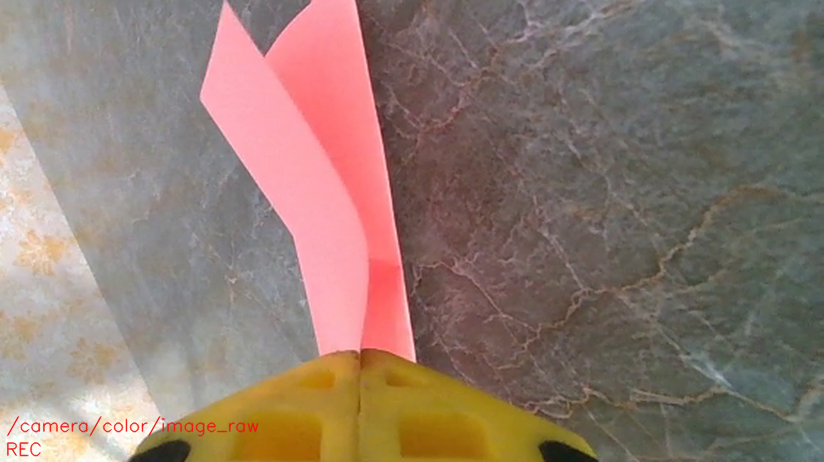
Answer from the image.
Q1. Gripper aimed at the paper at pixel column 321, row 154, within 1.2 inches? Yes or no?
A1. Yes.

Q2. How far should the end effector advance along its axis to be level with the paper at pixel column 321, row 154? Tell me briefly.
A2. 2.1 inches.

